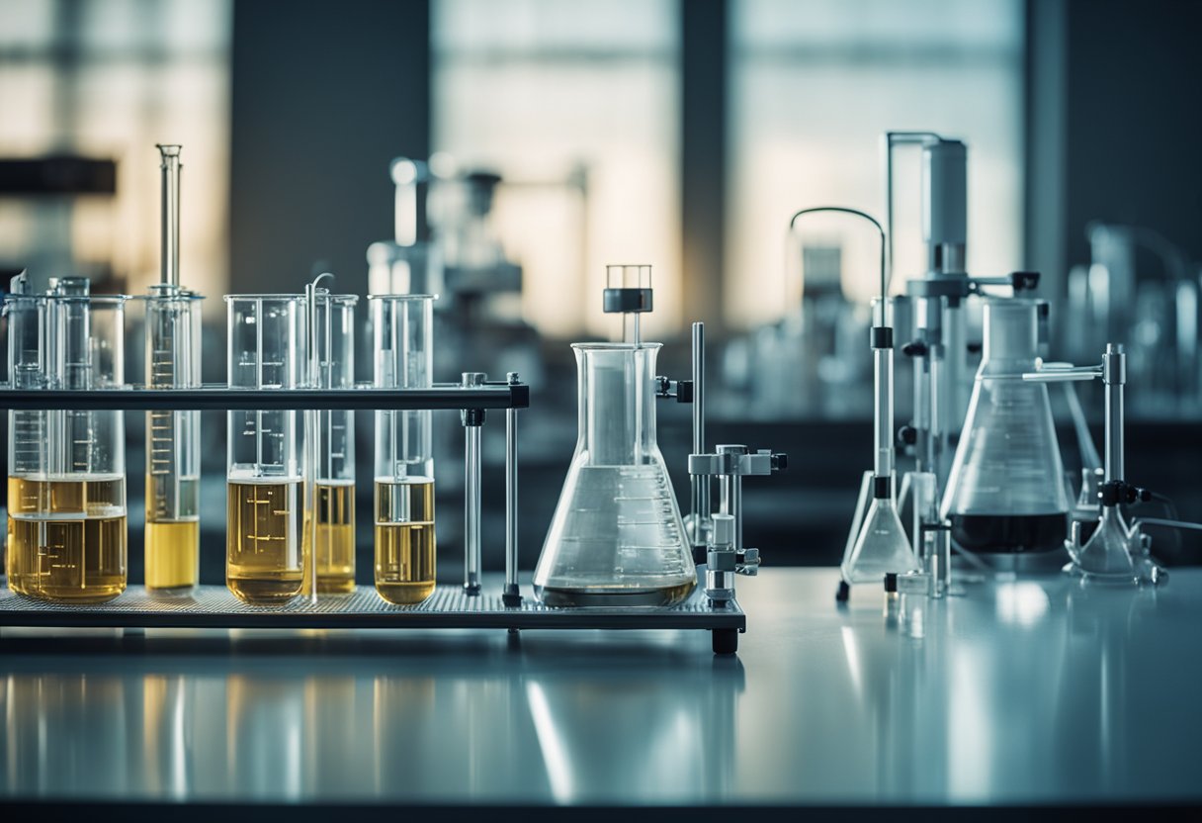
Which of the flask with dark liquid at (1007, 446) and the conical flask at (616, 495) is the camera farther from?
flask with dark liquid
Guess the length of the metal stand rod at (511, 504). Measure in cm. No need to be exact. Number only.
13
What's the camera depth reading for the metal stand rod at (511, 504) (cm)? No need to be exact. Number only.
116
